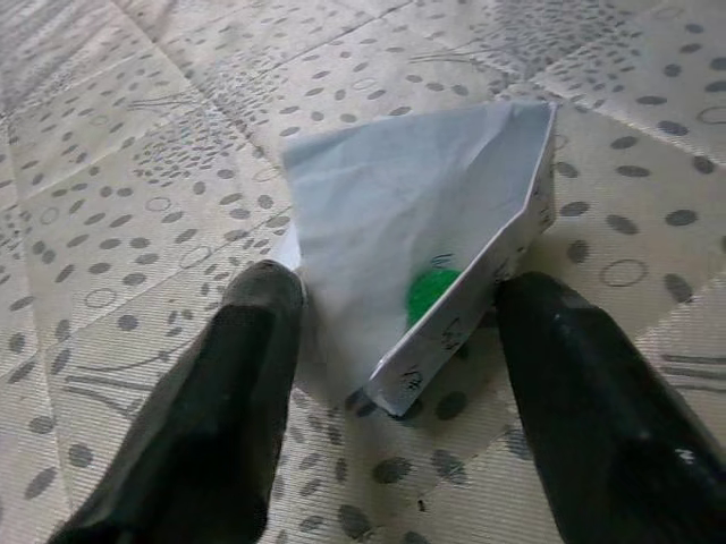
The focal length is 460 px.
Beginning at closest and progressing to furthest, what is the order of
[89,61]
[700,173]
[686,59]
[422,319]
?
1. [422,319]
2. [700,173]
3. [686,59]
4. [89,61]

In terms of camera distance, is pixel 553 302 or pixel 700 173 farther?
pixel 700 173

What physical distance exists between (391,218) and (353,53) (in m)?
0.14

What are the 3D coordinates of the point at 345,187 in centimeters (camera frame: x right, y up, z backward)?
(-0.5, 2.0, -11.3)

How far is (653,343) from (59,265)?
0.18m

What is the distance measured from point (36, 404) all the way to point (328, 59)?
0.18m

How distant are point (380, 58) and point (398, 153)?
111 mm

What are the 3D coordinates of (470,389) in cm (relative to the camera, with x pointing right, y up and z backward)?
(2.3, -2.6, -10.1)

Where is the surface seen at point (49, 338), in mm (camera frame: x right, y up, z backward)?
(-93, -20, -136)

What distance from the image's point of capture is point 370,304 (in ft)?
0.35

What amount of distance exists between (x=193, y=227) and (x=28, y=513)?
0.291 feet

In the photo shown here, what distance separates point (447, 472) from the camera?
0.305 ft

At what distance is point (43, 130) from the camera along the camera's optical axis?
225 millimetres

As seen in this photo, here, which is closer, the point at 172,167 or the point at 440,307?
the point at 440,307

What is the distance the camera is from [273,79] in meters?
0.21

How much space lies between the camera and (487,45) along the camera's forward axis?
0.19 meters

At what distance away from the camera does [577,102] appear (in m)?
0.15

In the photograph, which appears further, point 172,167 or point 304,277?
point 172,167

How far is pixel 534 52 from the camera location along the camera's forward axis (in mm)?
180

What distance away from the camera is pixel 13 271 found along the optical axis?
0.519 ft

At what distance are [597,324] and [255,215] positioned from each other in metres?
0.11

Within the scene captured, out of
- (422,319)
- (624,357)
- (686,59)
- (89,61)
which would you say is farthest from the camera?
(89,61)

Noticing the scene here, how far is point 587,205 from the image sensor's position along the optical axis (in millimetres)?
124
